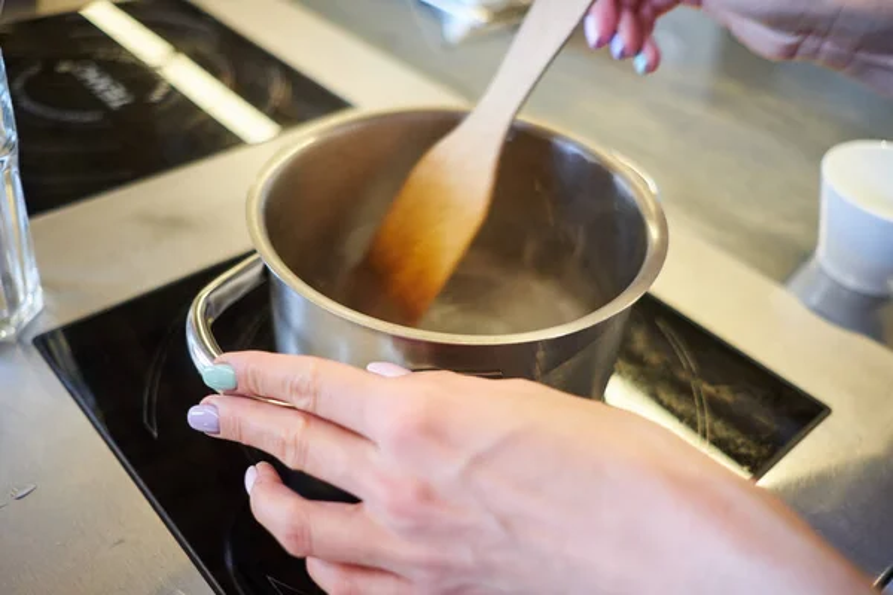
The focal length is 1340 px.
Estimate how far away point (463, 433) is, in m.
0.454
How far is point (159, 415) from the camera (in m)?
0.579
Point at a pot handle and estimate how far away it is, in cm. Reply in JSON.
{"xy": [218, 307], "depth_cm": 55.4}
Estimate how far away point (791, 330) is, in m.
0.662
